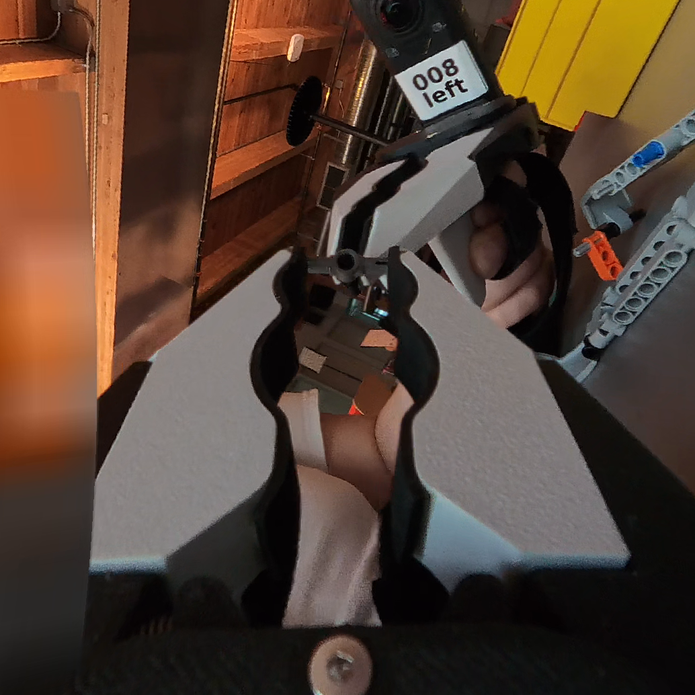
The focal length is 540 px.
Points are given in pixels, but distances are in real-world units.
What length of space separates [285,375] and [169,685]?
0.207ft

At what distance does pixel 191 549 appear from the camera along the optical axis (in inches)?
2.66

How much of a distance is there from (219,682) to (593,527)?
0.05 m

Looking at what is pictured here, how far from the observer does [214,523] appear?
7.0 cm

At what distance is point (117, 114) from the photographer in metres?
3.21

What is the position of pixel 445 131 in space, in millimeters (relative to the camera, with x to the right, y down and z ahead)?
(44, -99, 234)

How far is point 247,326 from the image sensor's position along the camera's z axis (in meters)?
0.10

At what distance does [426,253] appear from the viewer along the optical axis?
0.821 ft

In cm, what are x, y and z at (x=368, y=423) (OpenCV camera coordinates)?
(1.9, 6.4, 49.5)

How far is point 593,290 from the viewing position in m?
0.28

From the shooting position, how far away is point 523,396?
0.09m

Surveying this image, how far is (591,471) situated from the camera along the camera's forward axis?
0.08 metres

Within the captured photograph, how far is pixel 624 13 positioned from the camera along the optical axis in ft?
1.21

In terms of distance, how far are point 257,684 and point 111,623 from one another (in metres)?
0.02

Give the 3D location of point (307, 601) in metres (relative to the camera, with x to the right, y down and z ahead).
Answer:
(-0.024, 0.149, 0.341)
